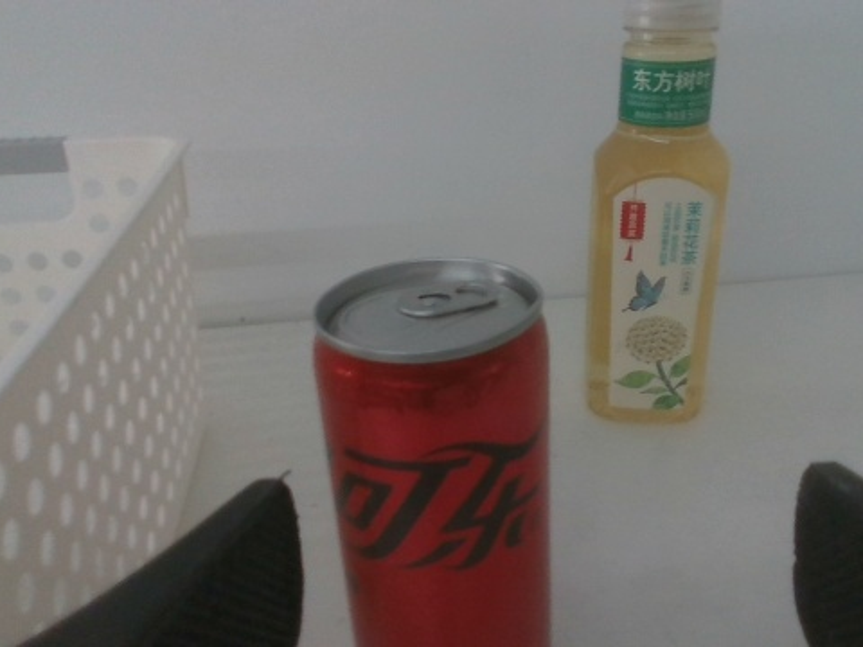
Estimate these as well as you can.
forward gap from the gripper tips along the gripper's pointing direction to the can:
2.1 in.
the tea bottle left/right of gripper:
Right.
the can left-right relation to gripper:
Left.
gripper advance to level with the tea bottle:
9.4 in.
